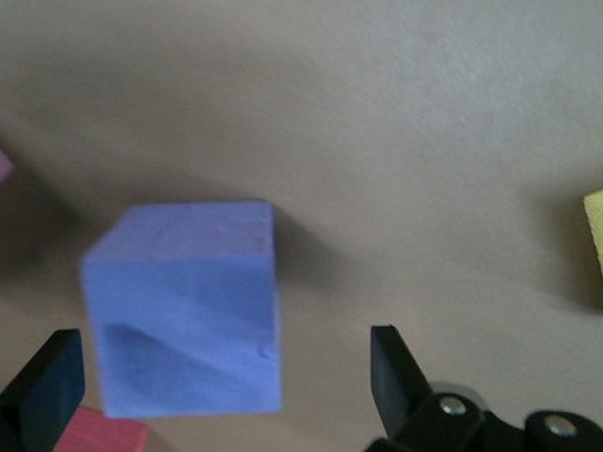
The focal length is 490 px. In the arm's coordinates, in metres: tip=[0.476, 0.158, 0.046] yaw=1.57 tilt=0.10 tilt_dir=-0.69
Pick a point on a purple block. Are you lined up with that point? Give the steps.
Purple block: pixel (183, 307)
Spot straight below the gripper: (228, 334)
Offset right in the image ≈ -0.010 m
Offset up in the image ≈ 0.020 m
Image right, in the arm's axes = (cos(yaw), sin(yaw)) = (cos(1.57), sin(1.57)) = (0.001, 1.000)
Image up, in the arm's axes = (-sin(yaw), cos(yaw)) = (-1.000, 0.001)
Move = offset right * image right + offset up * image up = -0.010 * (0.001, 1.000) + 0.020 * (-1.000, 0.001) = (-0.020, -0.010) m
Target = tip + move = (0.476, 0.158) + (-0.020, -0.010) = (0.456, 0.148) m
Distance to move = sqrt((-0.020)^2 + (-0.010)^2) = 0.022 m
Lined up (within 0.02 m)? 0.022 >= 0.02, so no
